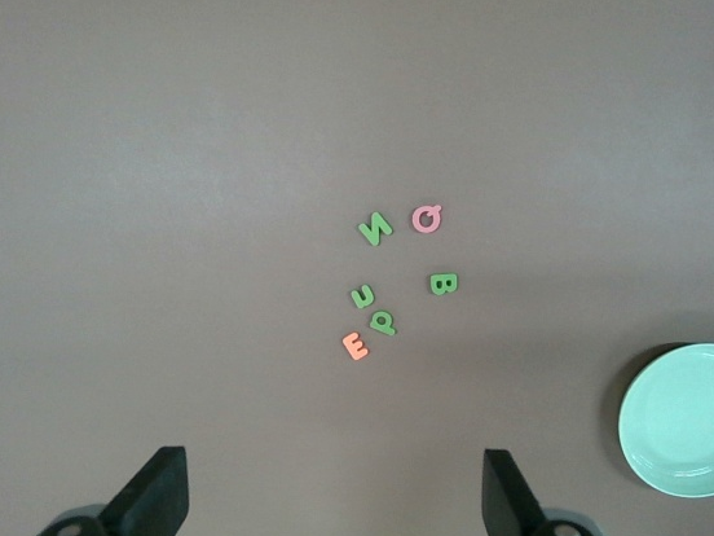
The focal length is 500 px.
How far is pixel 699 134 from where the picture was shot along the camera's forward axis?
1.929 ft

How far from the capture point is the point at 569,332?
2.020 ft

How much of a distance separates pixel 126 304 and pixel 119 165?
172 millimetres

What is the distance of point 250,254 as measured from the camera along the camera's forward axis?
620 mm

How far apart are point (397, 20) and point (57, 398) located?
63.4 cm

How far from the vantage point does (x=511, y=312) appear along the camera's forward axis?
0.616m

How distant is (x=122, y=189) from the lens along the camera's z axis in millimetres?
618

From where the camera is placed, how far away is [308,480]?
64.7cm

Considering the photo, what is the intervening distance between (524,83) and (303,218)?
0.305 m

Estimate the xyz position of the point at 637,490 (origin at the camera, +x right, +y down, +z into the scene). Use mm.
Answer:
(366, 290, 632)

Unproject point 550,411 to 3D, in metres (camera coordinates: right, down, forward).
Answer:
(0.247, 0.183, 0.626)

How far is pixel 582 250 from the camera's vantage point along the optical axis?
60.6cm

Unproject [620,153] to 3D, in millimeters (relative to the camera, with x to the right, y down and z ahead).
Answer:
(314, -136, 593)

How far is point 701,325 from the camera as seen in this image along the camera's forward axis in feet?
1.999

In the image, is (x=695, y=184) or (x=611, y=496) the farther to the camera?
(x=611, y=496)

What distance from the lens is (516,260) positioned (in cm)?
61.0

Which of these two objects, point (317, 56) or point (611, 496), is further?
point (611, 496)

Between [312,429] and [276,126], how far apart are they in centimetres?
38.0

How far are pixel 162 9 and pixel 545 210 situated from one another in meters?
0.509

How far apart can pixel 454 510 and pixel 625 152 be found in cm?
49.8

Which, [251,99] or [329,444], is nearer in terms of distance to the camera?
[251,99]
